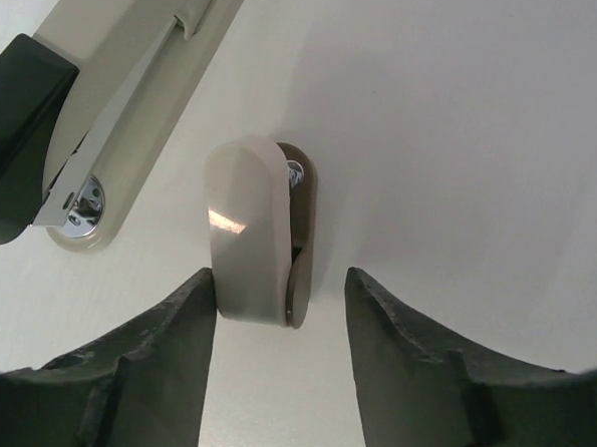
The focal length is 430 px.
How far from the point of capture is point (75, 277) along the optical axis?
188 mm

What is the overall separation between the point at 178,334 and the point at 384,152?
10.1cm

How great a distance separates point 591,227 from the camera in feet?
0.467

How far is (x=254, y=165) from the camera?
115 millimetres

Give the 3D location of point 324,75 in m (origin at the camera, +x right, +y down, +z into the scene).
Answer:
(0.010, -0.056, 0.164)

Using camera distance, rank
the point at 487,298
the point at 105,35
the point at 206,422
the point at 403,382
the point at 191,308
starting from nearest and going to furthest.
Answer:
the point at 403,382 → the point at 191,308 → the point at 105,35 → the point at 487,298 → the point at 206,422

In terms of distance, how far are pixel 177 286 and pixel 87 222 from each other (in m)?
0.046

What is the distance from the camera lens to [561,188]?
14.5cm

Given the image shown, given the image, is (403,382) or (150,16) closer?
(403,382)

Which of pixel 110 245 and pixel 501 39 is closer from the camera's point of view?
pixel 501 39

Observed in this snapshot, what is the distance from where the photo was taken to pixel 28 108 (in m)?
0.123

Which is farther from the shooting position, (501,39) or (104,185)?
(104,185)

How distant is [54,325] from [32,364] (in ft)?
0.074

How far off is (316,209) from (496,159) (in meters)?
0.065

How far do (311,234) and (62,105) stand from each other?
9.1 centimetres

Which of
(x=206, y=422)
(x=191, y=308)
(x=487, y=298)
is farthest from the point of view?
(x=206, y=422)

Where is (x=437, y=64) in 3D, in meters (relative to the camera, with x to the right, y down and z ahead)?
(0.049, -0.056, 0.154)

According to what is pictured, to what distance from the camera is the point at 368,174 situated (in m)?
0.159

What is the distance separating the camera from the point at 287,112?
16.7cm

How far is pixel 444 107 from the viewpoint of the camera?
154 millimetres

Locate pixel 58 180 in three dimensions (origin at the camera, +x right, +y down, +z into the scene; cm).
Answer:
(-8.5, -1.5, 14.9)

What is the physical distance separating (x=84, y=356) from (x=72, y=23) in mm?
105

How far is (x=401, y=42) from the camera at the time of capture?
6.19 inches
